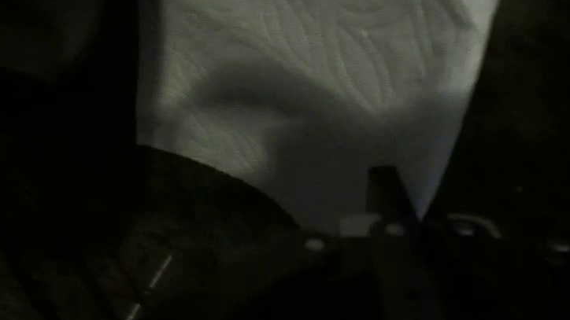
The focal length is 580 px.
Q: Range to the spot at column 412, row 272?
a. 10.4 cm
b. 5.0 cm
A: a
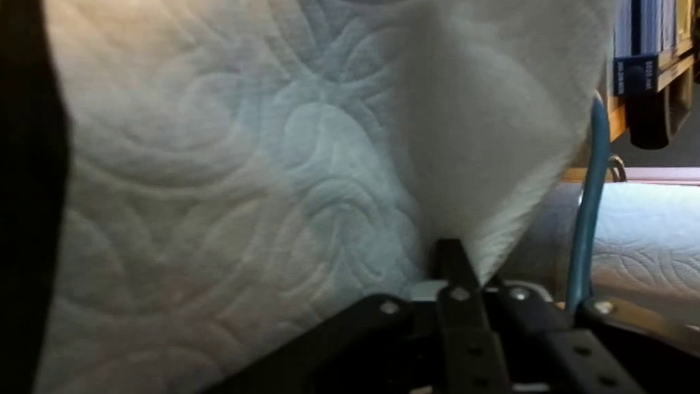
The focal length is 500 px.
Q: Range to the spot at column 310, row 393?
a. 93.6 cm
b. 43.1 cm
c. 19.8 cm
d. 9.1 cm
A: d
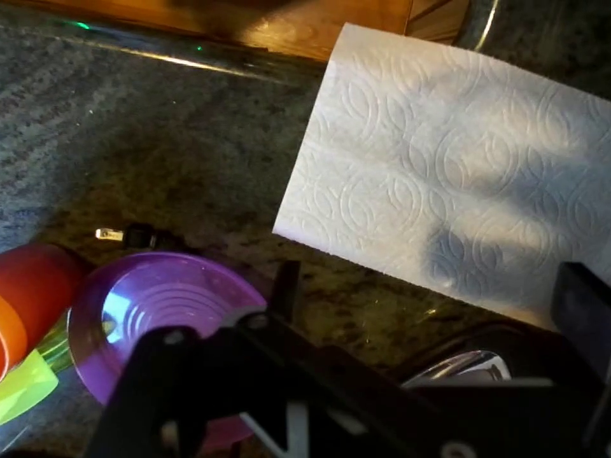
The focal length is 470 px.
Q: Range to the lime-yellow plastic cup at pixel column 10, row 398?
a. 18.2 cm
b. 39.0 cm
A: b
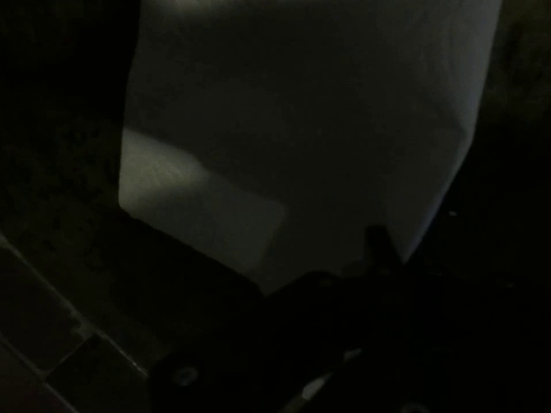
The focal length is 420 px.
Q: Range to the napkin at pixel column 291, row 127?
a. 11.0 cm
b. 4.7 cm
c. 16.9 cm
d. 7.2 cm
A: c
